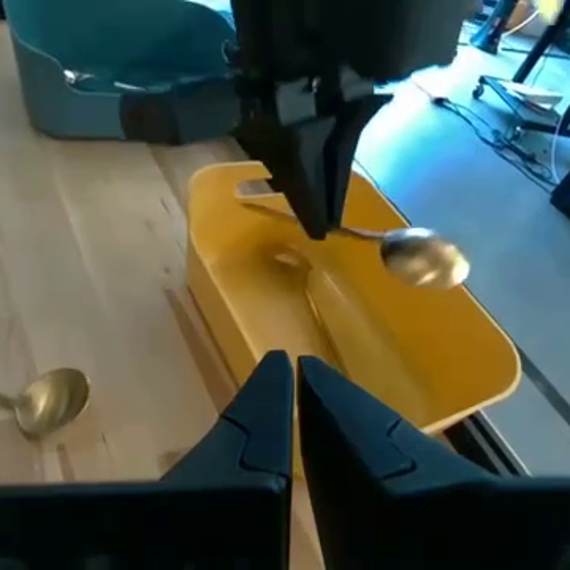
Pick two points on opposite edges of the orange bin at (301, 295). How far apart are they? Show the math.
Physical size: about 21.2 cm
Edges: (190, 235), (475, 410)
Size in the image = sqrt((475 - 190)^2 + (410 - 235)^2) = 334 px
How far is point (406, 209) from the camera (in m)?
2.178
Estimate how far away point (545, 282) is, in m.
2.118
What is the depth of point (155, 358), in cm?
31.8
